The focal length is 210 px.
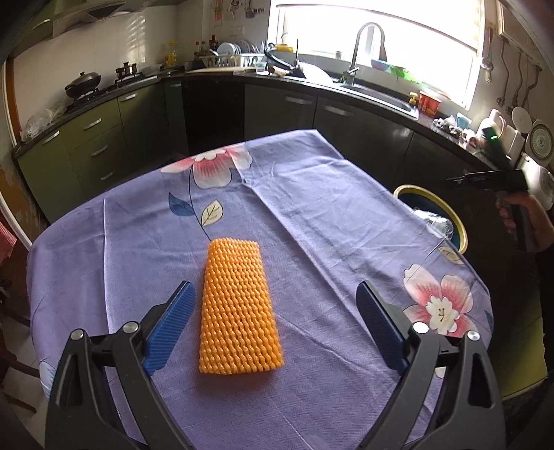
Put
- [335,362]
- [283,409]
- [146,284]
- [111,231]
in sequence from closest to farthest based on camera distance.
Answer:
1. [283,409]
2. [335,362]
3. [146,284]
4. [111,231]

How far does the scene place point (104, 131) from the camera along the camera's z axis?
1024mm

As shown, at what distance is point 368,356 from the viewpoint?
168 mm

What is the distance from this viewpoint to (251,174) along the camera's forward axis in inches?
13.84

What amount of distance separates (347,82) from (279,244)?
44.48 inches

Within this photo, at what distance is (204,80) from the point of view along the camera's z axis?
992 mm

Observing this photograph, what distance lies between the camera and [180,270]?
0.222m

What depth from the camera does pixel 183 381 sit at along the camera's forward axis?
14.1 centimetres

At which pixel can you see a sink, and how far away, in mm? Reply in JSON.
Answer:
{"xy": [377, 93], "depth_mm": 882}

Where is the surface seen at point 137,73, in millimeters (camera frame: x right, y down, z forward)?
(-1133, -1269, 1131)

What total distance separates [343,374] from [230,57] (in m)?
1.587

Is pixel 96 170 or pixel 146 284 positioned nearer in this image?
pixel 146 284

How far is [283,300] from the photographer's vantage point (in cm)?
20.9

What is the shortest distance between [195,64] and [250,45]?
19.88 inches

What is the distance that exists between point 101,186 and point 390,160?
6.029ft

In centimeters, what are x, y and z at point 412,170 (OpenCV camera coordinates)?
(52.9, -21.5, 67.5)

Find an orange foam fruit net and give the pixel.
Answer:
(239,307)

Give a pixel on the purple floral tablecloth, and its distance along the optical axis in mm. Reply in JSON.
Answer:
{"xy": [311, 215], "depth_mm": 299}

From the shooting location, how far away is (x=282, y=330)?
0.615ft

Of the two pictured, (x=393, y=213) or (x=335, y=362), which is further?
(x=393, y=213)
